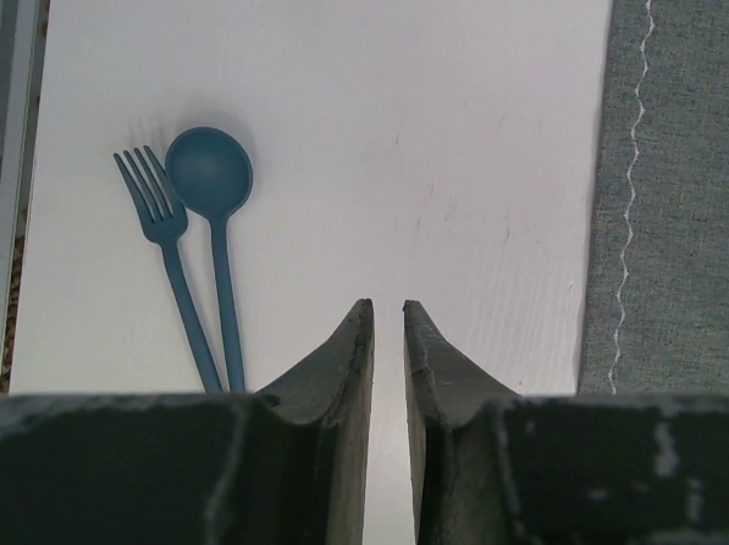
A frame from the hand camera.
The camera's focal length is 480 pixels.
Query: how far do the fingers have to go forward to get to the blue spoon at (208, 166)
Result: 9.9 centimetres more.
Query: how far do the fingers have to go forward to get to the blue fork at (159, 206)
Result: 9.2 centimetres more.
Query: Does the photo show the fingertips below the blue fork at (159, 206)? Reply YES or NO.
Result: YES.
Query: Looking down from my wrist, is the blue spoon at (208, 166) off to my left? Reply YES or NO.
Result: YES
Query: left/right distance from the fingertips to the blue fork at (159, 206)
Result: Best guess: 11.7 centimetres left.
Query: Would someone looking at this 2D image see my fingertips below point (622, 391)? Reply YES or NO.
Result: NO.
